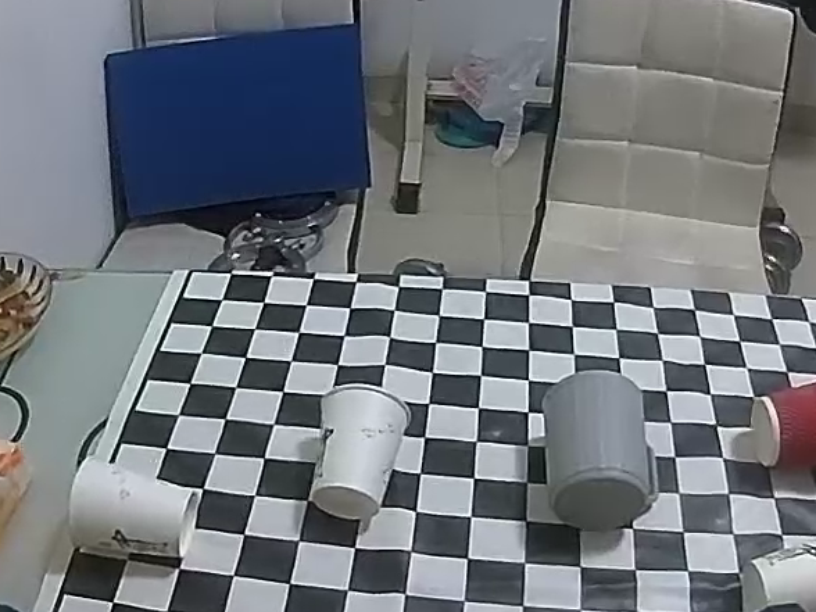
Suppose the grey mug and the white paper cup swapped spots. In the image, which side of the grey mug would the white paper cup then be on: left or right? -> Right.
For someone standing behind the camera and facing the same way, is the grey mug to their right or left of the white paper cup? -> Right.
